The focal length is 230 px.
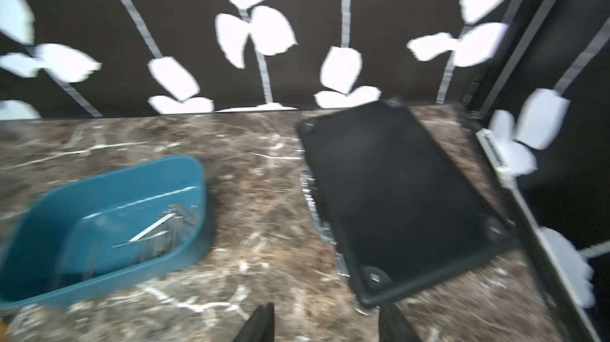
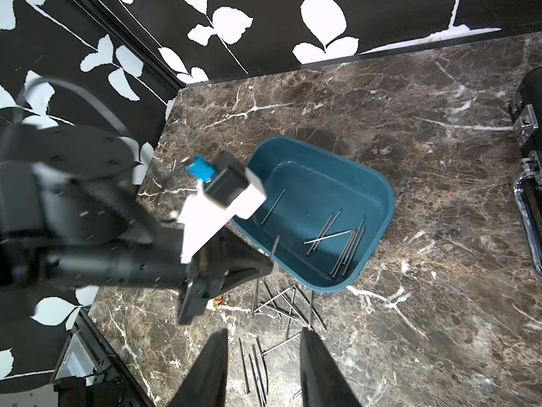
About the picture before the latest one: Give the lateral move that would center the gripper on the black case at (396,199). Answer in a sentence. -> For the fingers to line up with the black case at (396,199), the hand should shift 9.4cm right.
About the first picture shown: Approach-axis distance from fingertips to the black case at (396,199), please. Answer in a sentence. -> The along-axis distance from the fingertips to the black case at (396,199) works out to 20.2cm.
